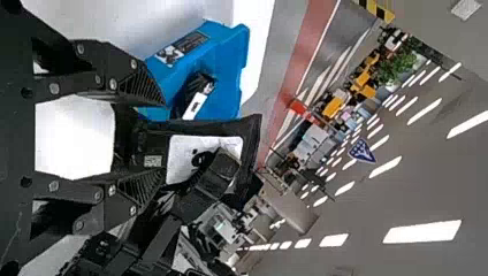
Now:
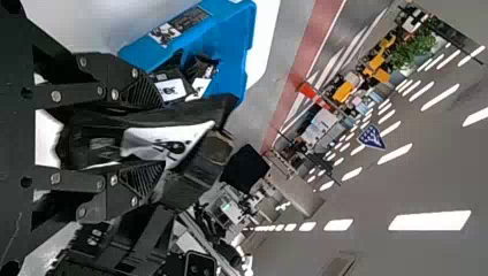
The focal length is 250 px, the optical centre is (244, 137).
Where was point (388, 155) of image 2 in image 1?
[379, 169]
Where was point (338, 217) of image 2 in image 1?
[334, 233]
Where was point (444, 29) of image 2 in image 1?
[423, 48]
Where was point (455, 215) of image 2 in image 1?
[446, 225]
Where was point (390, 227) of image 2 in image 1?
[385, 240]
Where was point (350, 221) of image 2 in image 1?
[345, 236]
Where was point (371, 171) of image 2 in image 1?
[363, 185]
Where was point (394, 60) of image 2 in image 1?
[379, 76]
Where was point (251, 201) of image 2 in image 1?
[245, 219]
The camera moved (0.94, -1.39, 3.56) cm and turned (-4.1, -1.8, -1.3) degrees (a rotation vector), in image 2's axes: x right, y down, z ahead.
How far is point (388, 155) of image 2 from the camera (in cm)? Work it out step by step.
Match in image 1: (379, 169)
Lens distortion: small
Corrected for the turn = (379, 169) rotated by (4.1, 1.8, 1.3) degrees = (388, 155)
Shift in x = 388 − 388 = 0 px, too small to triangulate
Depth ≈ 549.6 cm
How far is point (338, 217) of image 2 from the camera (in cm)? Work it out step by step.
Match in image 1: (334, 233)
Lens distortion: small
Corrected for the turn = (334, 233) rotated by (4.1, 1.8, 1.3) degrees = (339, 216)
Shift in x = 339 − 338 = 1 px, too small to triangulate
Depth ≈ 507.8 cm
